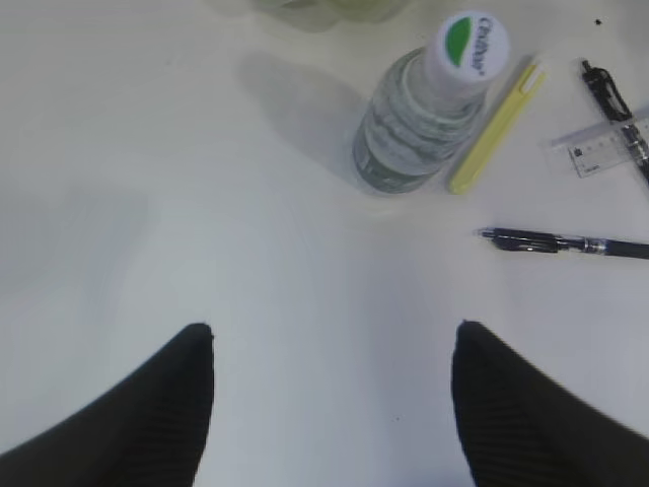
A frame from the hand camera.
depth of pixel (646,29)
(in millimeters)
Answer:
408
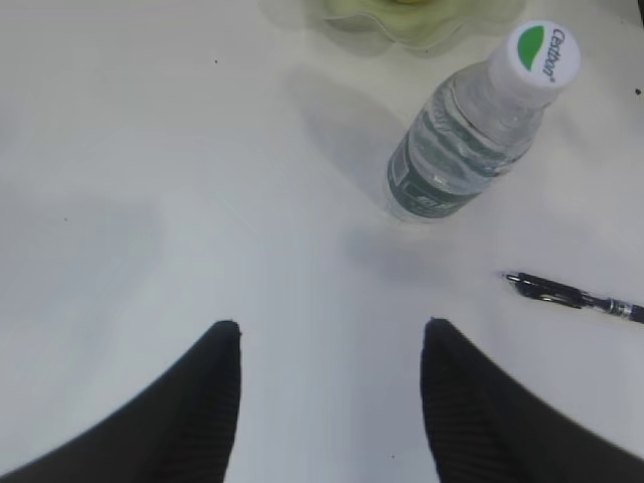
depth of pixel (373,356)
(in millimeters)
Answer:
329
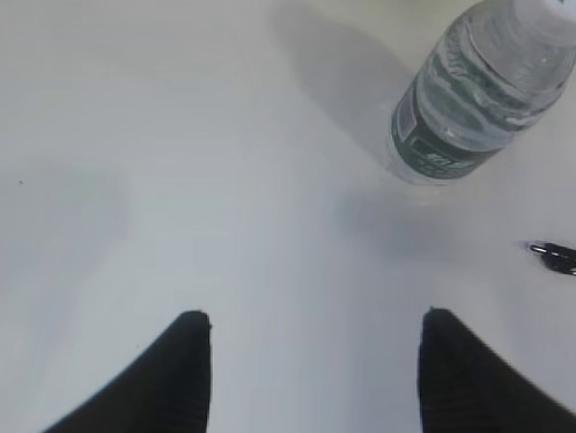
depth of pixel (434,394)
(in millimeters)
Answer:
107
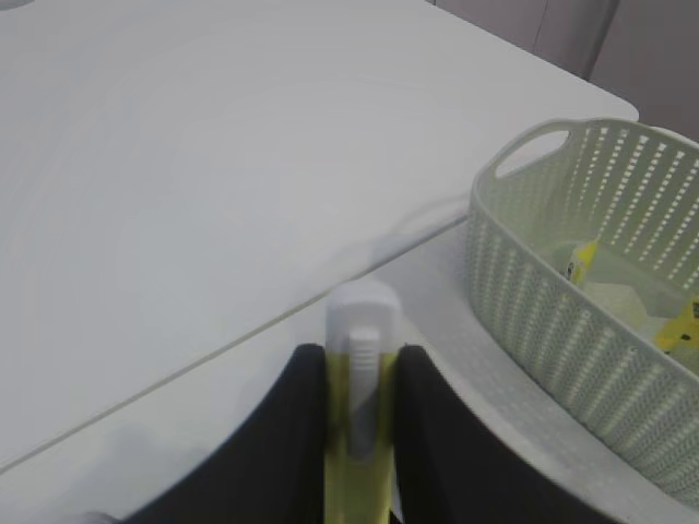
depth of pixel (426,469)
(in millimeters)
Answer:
77
